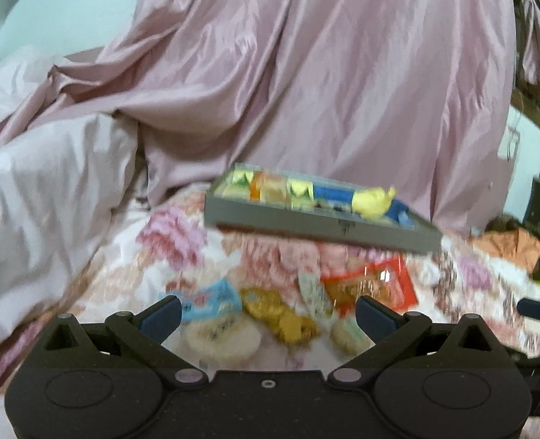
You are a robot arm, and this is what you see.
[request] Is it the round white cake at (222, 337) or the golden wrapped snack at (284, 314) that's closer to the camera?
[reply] The round white cake.
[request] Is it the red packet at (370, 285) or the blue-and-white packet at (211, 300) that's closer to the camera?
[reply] The blue-and-white packet.
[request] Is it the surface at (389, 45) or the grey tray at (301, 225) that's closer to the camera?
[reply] The grey tray at (301, 225).
